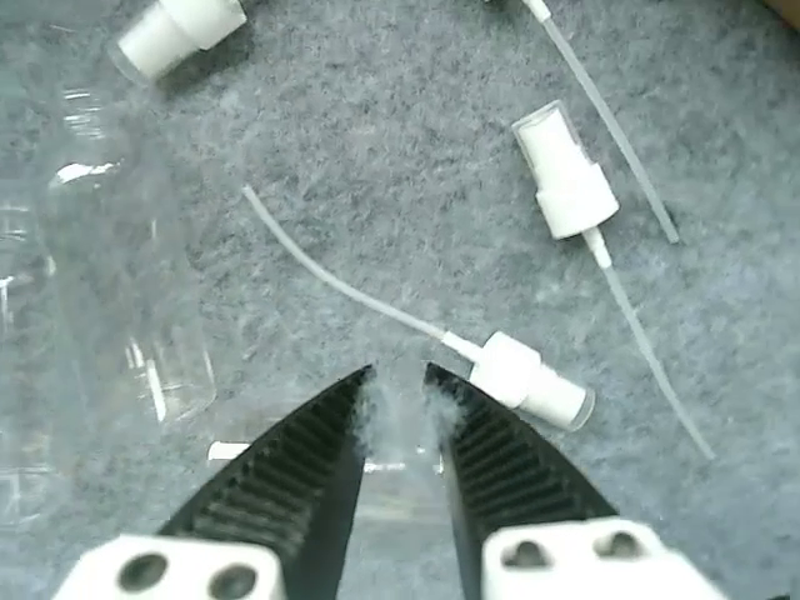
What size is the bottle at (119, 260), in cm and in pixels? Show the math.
Physical span ~ 12.7 cm
Endpoints: (87, 91), (151, 427)
Span in the image = sqrt((151 - 87)**2 + (427 - 91)**2) = 342 px
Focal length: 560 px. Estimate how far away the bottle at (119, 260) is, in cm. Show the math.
Distance = focal length * physical span / span in the image = 560 * 12.7 / 342 = 20.8 cm
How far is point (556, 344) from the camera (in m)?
0.22
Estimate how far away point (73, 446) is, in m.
0.23
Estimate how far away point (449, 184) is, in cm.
20.4
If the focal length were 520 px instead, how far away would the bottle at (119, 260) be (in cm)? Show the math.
Distance = focal length * physical span / span in the image = 520 * 12.7 / 342 = 19.3 cm
